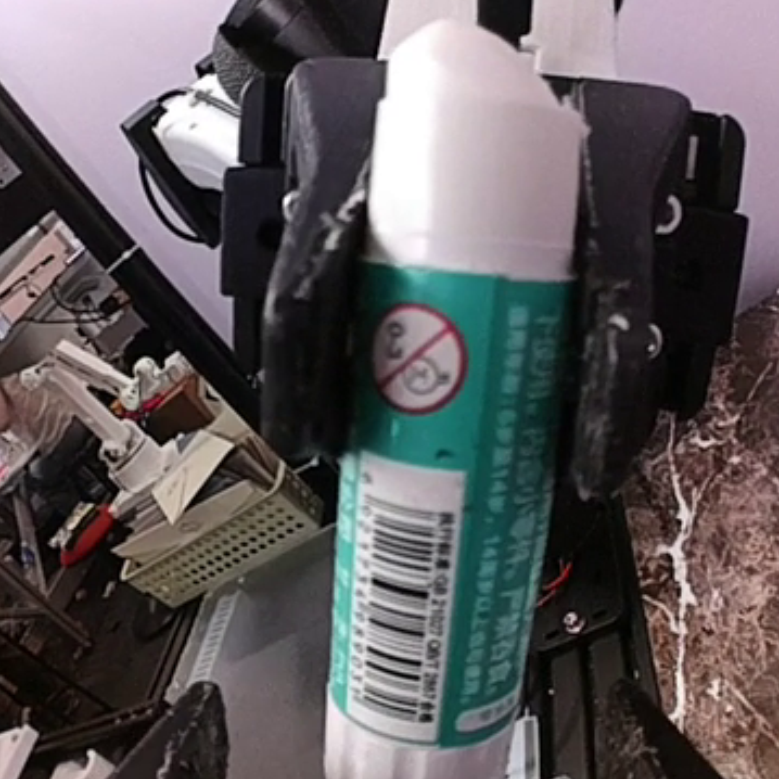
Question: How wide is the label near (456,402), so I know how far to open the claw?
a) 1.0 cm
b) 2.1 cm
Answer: b

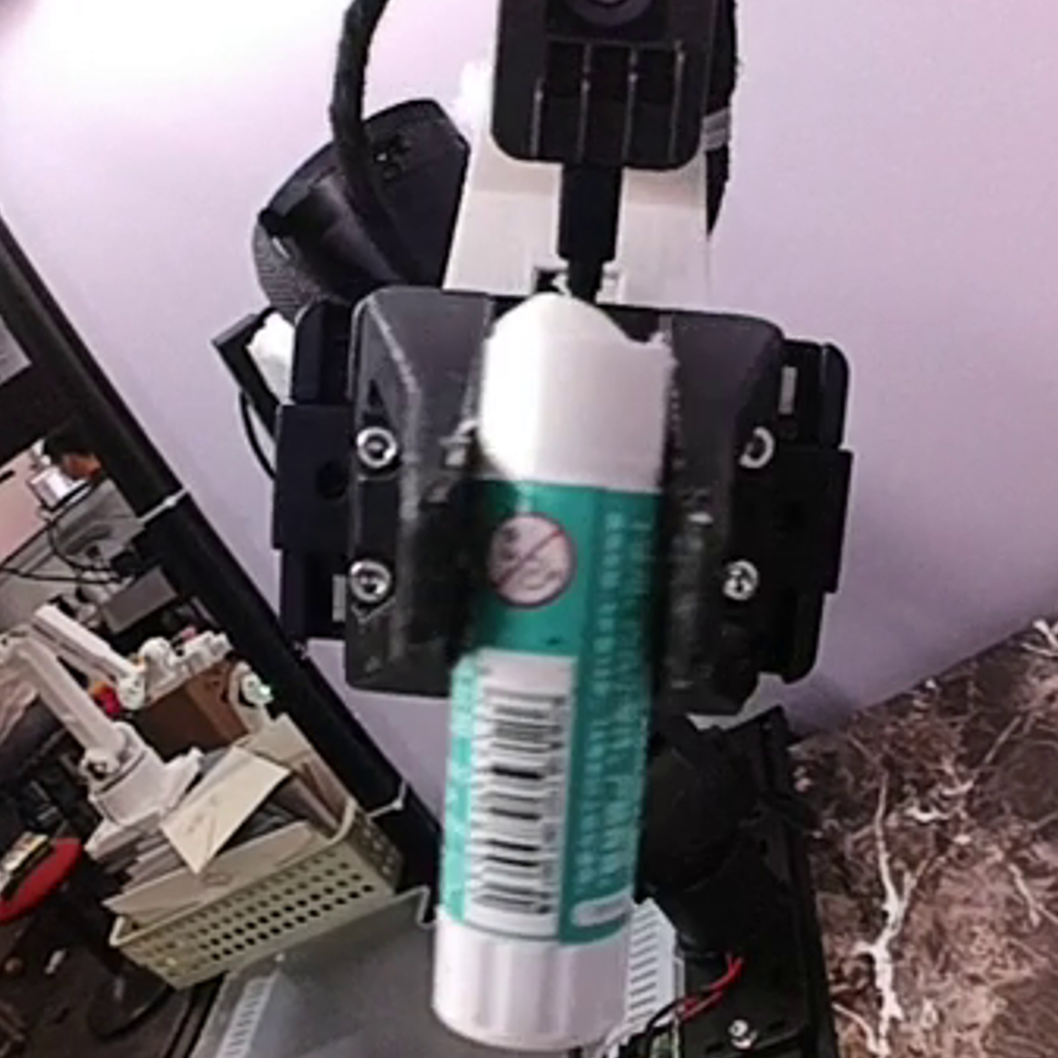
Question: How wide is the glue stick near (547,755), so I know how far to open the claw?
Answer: 2.1 cm

